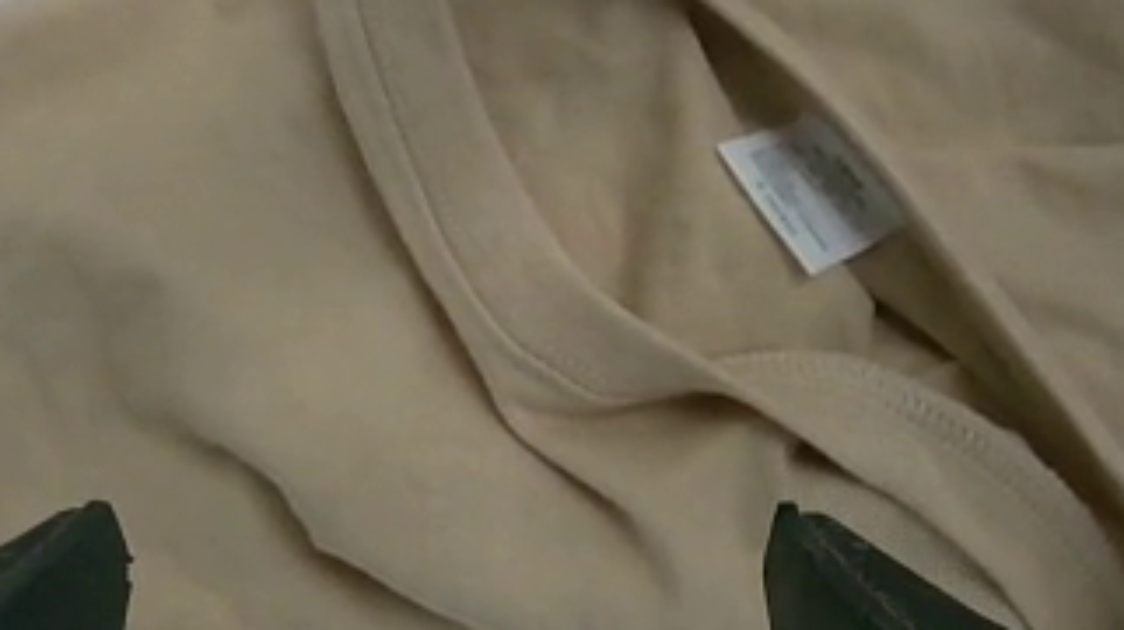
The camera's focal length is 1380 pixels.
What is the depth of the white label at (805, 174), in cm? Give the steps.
Real span ≈ 2.9 cm
Edges: (775, 131), (859, 252)
Span in pixels = √((859 - 775)² + (252 - 131)²) = 147 px
Distance = focal length · real span / span in pixels = 1380 · 2.9 / 147 = 27.2 cm
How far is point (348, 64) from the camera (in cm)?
25.6
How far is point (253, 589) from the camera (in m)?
0.256
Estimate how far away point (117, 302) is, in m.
0.250
